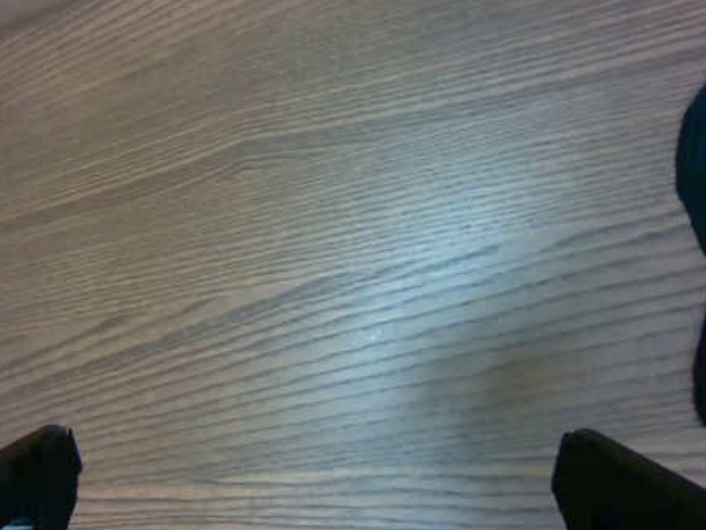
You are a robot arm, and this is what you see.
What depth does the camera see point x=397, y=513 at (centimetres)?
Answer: ~31.1 centimetres
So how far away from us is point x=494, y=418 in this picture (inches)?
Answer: ~11.9 inches
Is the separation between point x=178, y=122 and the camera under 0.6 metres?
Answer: yes
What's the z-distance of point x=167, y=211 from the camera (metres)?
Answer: ~0.360 metres
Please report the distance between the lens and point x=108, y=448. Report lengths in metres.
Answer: ~0.357 metres
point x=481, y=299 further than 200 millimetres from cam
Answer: yes
